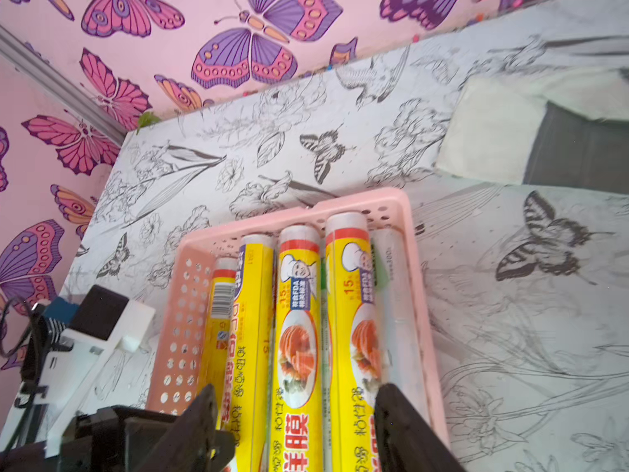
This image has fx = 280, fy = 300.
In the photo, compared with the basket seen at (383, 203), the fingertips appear lower.
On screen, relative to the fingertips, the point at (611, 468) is lower.
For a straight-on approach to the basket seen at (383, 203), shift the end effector 0.074 metres to the right and 0.007 metres up.
